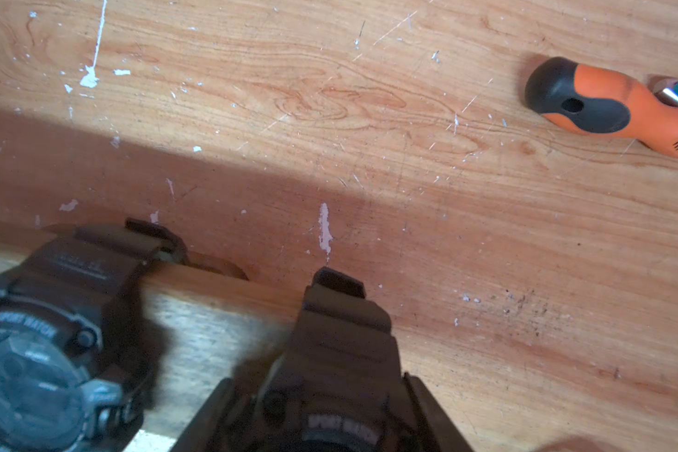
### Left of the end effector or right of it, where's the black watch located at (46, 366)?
left

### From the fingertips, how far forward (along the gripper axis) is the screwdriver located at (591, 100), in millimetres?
117 mm

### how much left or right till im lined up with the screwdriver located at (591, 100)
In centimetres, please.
right 14.6 cm

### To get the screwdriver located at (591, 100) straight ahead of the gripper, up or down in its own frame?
up

